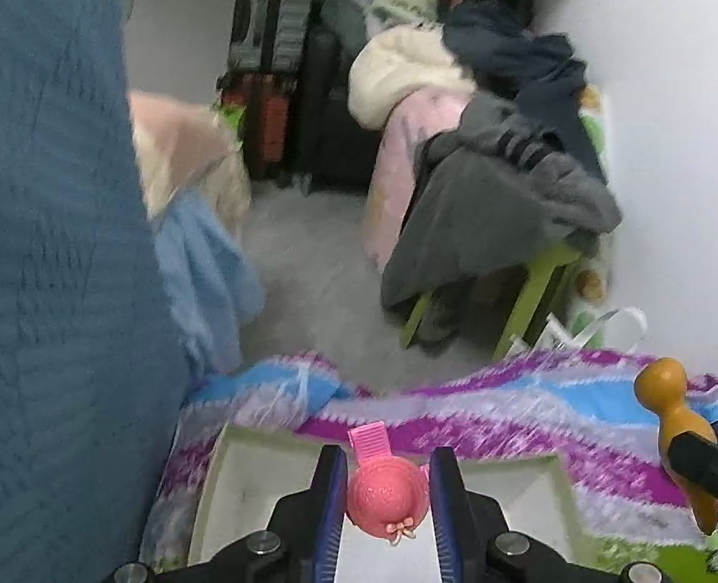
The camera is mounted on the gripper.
Say whether the point at x=376, y=373 sits closer to the lens than the point at x=151, y=489 does. Yes or no?
no

Which of the point at x=525, y=378 or the point at x=138, y=345 is the shorter distance from the camera? Answer in a sentence.
It's the point at x=138, y=345.

How far does the point at x=689, y=253 lie from the point of view of this shot? Tell me briefly.
679 millimetres from the camera.

Report the depth value at the point at x=361, y=110. Tell me briefly.
Roughly 1219 millimetres from the viewpoint.

